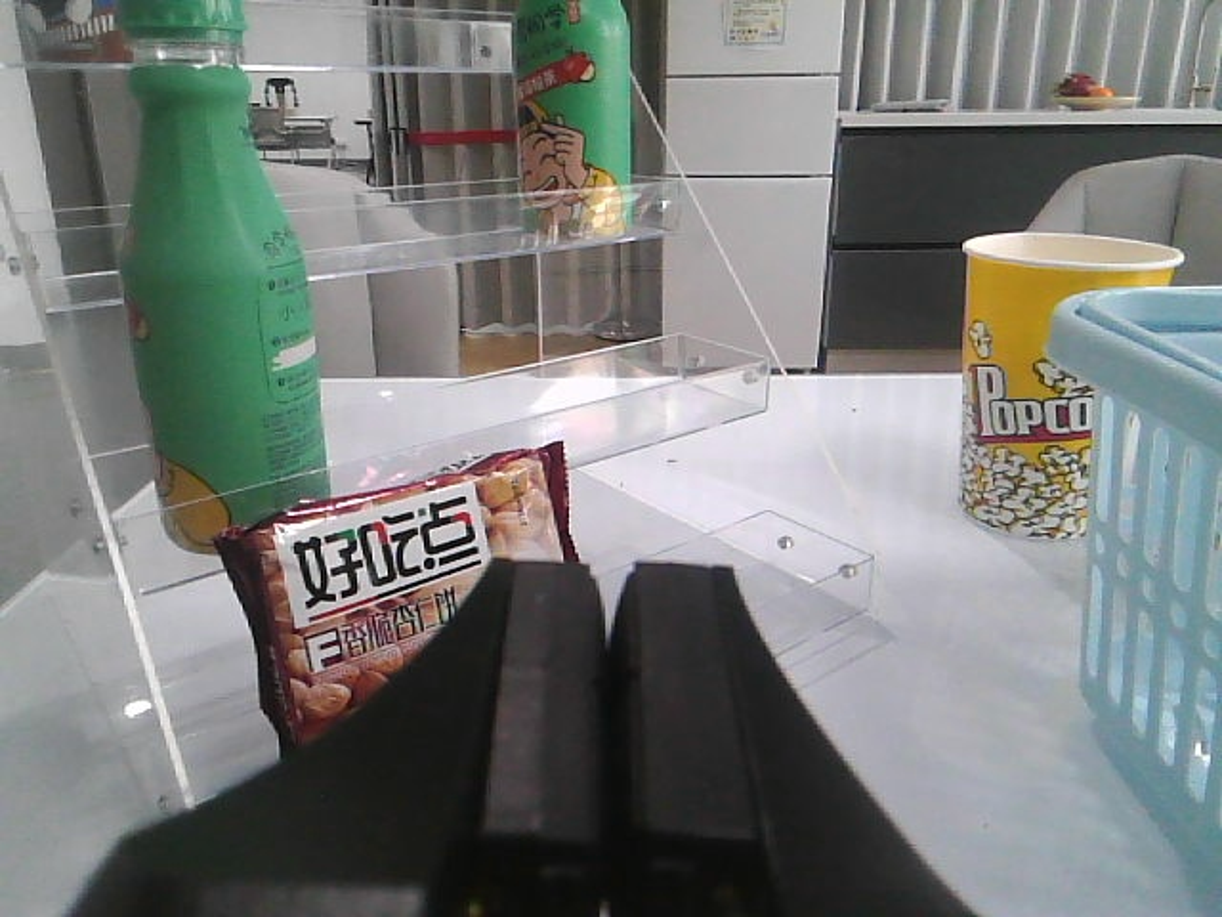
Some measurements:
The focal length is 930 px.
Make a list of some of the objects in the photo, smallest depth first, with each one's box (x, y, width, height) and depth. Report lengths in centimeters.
1. green bottle: [118, 0, 209, 550], 33.3 cm
2. red snack bag: [216, 443, 361, 308], 33.8 cm
3. blue plastic basket: [1048, 287, 174, 590], 35.8 cm
4. clear acrylic shelf: [0, 472, 890, 443], 40.9 cm
5. green bottle: [516, 0, 116, 237], 49.1 cm
6. yellow popcorn bucket: [960, 233, 224, 306], 56.5 cm
7. gray chair: [1029, 155, 193, 130], 160.2 cm

